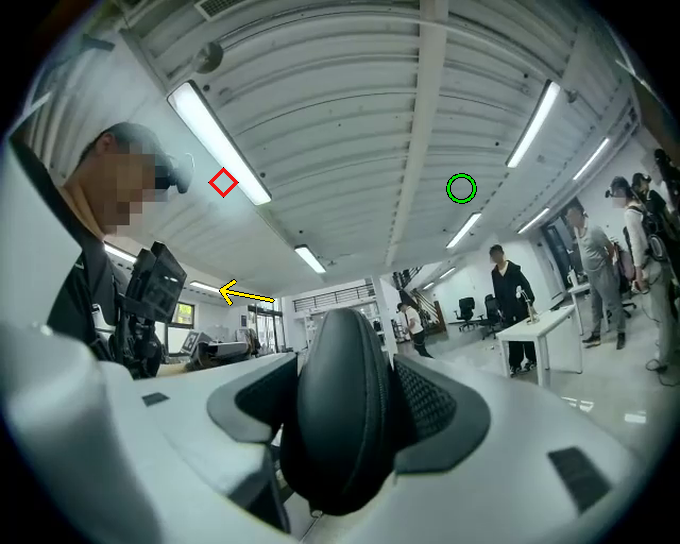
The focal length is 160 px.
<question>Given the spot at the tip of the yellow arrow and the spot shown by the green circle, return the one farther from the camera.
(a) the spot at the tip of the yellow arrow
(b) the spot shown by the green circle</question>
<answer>a</answer>
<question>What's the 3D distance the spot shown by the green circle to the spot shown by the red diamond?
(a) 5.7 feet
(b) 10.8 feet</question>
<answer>b</answer>
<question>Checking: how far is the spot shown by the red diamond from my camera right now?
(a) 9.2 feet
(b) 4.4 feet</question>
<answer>b</answer>
